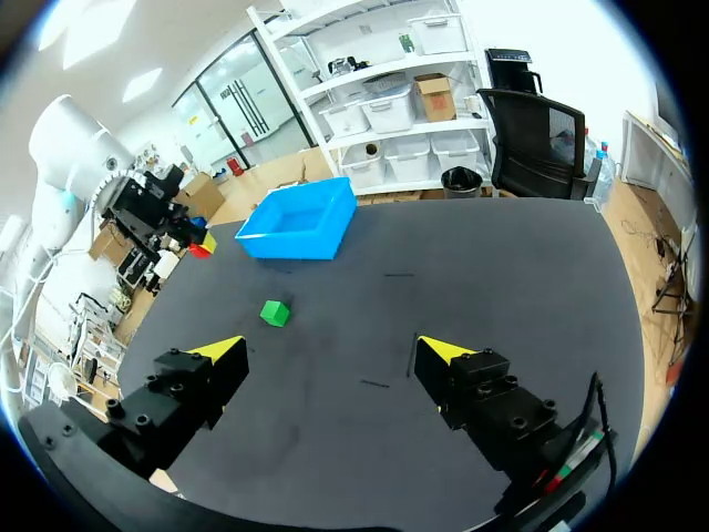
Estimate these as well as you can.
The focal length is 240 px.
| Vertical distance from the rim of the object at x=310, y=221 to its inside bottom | 6.8 centimetres |
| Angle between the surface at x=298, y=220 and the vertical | 86 deg |
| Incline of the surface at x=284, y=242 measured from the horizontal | 90 deg |
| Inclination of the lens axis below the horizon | 46 deg |
